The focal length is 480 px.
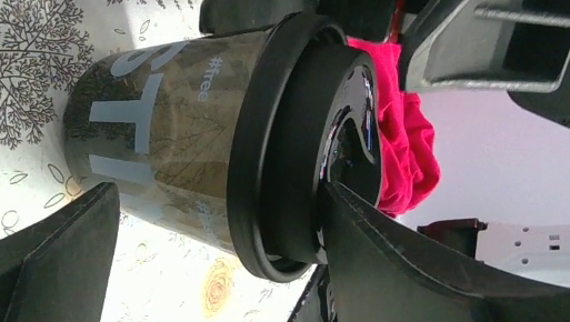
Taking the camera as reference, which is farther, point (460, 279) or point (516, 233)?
point (516, 233)

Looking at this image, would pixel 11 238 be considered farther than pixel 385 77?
No

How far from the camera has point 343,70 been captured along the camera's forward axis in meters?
0.138

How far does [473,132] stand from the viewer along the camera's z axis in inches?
31.38

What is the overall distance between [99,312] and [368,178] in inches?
3.94

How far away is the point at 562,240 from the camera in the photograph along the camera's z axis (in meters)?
0.455

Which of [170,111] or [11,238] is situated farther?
[170,111]

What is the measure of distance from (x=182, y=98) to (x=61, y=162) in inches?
2.91

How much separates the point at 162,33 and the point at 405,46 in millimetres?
141

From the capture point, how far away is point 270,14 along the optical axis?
0.208 m

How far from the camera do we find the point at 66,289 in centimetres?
9.6

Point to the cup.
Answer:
[159,139]

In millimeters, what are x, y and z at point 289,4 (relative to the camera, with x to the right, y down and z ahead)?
(2, -72, 217)

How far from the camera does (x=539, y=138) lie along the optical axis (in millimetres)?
763

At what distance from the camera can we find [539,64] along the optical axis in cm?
18.0

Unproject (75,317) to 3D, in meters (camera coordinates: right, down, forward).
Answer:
(-0.046, 0.034, 0.102)

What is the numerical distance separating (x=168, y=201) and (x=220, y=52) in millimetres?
49

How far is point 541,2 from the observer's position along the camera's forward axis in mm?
174
